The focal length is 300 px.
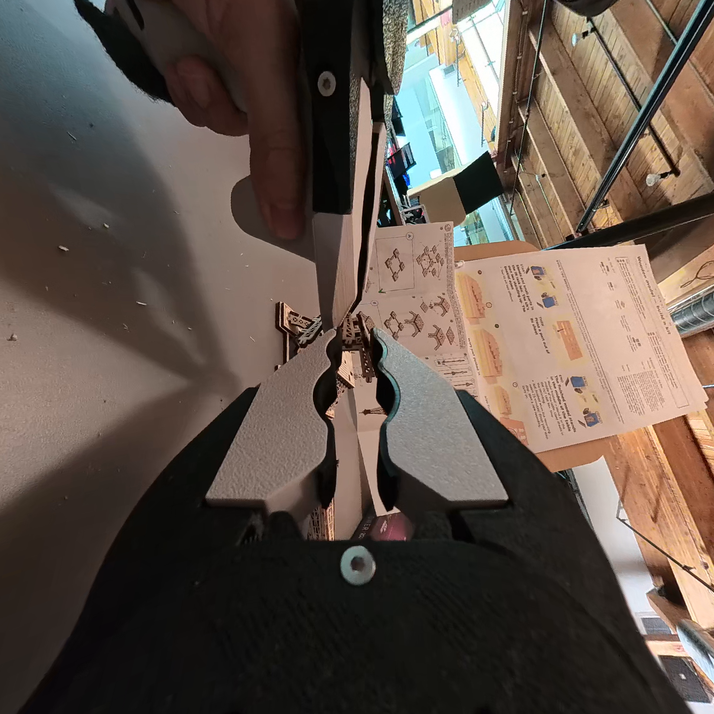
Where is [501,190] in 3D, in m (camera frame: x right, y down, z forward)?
(0.810, -0.931, 1.680)

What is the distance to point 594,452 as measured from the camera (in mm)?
401

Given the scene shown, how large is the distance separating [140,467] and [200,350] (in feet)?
0.210

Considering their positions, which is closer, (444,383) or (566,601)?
(566,601)

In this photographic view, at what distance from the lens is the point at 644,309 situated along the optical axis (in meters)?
0.492

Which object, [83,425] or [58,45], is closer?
[83,425]

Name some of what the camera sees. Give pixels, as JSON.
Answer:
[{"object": "lattice legs", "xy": [365, 359]}]

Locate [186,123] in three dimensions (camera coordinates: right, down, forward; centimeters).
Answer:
(-11.5, -15.8, 20.2)

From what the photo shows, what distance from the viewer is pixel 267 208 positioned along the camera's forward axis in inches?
4.62

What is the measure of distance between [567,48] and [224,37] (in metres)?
6.736

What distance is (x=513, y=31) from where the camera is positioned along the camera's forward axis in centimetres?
450.1

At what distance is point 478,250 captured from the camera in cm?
46.0

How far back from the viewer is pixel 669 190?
10.741ft

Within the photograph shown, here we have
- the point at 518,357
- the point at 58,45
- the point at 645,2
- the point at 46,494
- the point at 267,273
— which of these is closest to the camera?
the point at 46,494

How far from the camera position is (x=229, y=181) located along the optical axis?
23.4 centimetres

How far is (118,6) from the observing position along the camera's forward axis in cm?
11.7

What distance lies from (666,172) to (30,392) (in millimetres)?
4887

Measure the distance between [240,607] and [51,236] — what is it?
142mm
